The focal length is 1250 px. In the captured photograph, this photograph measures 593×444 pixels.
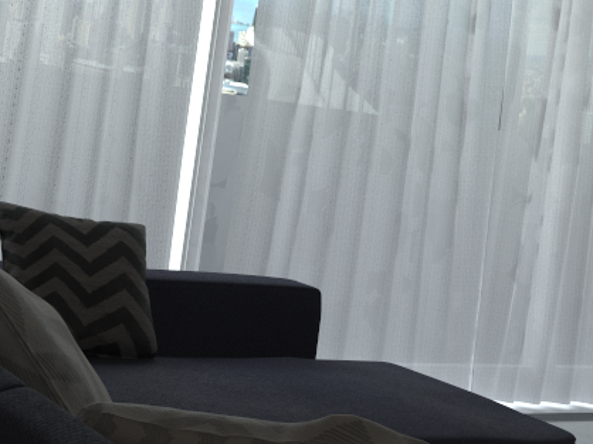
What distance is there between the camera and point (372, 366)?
3681mm

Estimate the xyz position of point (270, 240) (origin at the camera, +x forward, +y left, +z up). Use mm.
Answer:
(4261, 87, -58)

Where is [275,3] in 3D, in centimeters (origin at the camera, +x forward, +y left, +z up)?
(421, 7, 74)

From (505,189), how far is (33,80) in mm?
1925

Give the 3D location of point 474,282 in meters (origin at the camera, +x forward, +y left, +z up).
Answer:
(4.80, -0.67, -0.22)

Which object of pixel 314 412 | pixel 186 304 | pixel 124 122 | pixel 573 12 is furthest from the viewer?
pixel 573 12

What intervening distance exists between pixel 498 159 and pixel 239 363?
5.91ft

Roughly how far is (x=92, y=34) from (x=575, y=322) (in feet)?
7.55

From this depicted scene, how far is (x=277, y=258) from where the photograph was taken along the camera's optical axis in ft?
14.3

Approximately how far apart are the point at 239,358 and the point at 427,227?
1.34m

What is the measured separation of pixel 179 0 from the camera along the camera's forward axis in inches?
160

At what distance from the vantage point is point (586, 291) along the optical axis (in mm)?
5166

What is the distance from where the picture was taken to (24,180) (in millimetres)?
3913

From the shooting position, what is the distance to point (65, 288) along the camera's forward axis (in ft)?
10.3

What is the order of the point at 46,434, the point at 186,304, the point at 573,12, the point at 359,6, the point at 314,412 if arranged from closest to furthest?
the point at 46,434 → the point at 314,412 → the point at 186,304 → the point at 359,6 → the point at 573,12

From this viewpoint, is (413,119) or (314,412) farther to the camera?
(413,119)

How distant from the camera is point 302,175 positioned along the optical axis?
14.2 ft

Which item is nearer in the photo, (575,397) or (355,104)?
(355,104)

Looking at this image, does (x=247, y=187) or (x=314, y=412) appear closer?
(x=314, y=412)

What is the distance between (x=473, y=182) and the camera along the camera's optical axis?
15.6 ft

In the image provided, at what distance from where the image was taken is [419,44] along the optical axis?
14.7ft

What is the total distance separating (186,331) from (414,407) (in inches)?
28.1

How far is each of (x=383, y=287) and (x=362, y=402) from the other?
4.92ft
